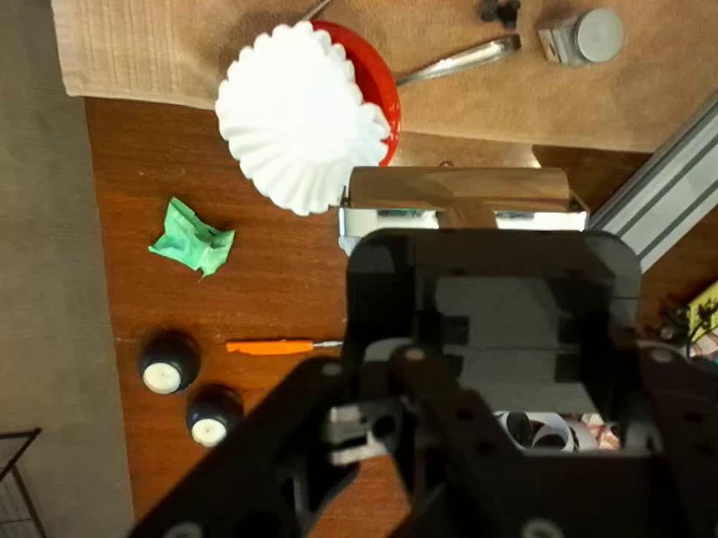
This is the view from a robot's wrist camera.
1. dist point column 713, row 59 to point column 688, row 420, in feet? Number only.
2.0
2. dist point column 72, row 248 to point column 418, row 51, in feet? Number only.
3.9
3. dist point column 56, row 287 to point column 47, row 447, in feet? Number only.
1.7
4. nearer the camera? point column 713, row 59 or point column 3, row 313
point column 713, row 59
